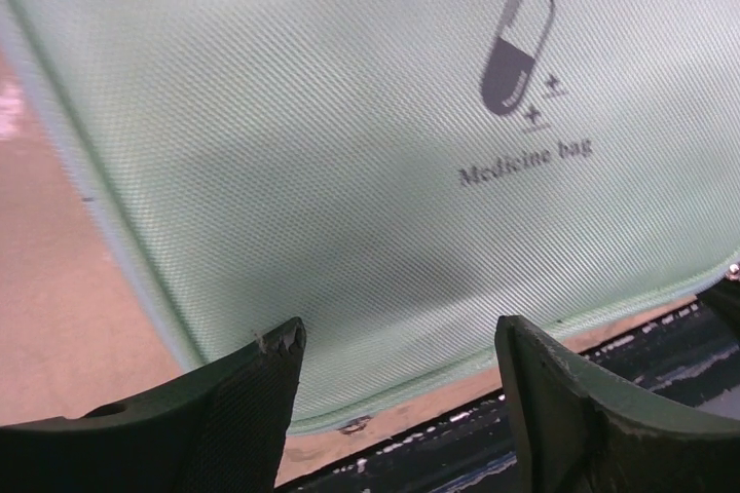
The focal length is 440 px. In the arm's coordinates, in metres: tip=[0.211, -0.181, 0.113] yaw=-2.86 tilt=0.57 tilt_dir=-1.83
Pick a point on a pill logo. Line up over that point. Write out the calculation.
Pill logo: pixel (511, 53)
Where the gripper would land: (399, 307)
Error right in the picture ≈ 0.037 m
Error up in the picture ≈ 0.085 m
Picture right, in the arm's axes = (cos(yaw), sin(yaw)) = (cos(-2.86), sin(-2.86)) = (-0.961, -0.278)
Picture up, in the arm's axes = (-sin(yaw), cos(yaw)) = (0.278, -0.961)
Move = error right · picture right + error up · picture up = 0.037 · (-0.961, -0.278) + 0.085 · (0.278, -0.961) = (-0.012, -0.092) m
Goal = tip + move = (0.211, -0.181) + (-0.012, -0.092) = (0.199, -0.273) m
Length of the move = √((-0.012)² + (-0.092)²) = 0.093 m
Already lined up (within 0.02 m)? 0.093 ≥ 0.02, so no
